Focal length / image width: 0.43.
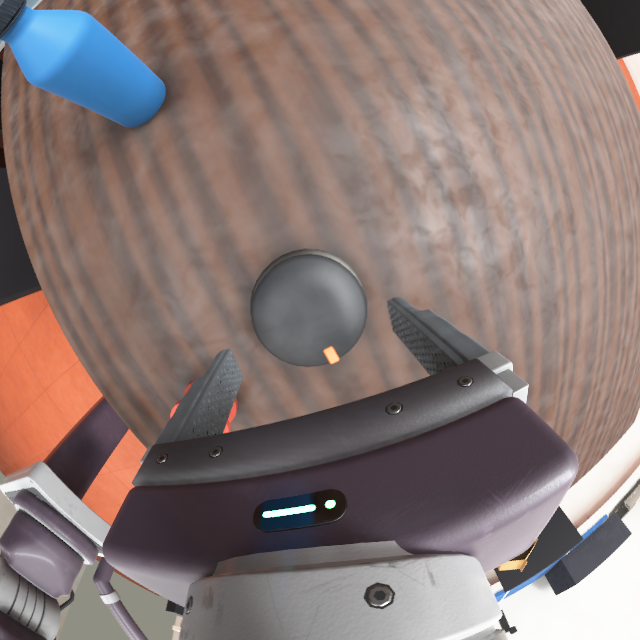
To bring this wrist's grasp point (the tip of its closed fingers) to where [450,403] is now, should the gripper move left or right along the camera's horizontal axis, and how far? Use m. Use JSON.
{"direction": "right", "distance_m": 0.037}

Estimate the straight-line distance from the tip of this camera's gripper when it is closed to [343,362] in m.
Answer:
0.123

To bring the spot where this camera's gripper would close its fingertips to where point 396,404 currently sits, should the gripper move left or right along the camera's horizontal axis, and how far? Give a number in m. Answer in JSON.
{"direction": "right", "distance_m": 0.025}

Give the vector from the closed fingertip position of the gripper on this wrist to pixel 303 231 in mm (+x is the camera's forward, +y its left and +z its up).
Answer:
(68, 10, 99)

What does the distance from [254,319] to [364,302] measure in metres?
0.102

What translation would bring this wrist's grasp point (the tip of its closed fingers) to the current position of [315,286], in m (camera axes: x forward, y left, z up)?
(0.051, -0.002, 0.043)

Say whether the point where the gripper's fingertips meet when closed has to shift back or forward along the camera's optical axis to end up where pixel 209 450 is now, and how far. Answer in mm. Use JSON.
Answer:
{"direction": "back", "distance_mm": 117}

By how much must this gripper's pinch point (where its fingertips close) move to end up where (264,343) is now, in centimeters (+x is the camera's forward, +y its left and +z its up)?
(6.8, 4.7, -0.8)

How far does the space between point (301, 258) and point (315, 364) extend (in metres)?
0.101

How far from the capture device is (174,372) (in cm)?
29.1

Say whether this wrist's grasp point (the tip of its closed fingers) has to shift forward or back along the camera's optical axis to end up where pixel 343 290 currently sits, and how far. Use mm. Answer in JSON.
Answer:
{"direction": "forward", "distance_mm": 55}

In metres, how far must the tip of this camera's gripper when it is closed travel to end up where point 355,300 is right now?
0.077

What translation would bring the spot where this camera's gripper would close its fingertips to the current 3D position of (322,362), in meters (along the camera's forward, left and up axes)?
(0.077, -0.008, -0.027)

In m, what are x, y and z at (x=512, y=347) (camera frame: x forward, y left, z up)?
(0.313, -0.266, -0.038)

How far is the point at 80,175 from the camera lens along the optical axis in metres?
0.206

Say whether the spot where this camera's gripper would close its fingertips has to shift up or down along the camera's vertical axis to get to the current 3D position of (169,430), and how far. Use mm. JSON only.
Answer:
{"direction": "down", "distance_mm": 35}

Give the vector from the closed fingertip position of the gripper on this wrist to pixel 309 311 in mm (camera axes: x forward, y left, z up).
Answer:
(57, 4, 21)

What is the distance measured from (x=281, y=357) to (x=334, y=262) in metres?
0.102

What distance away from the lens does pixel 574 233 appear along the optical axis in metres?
0.266

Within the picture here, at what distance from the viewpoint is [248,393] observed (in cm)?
30.5
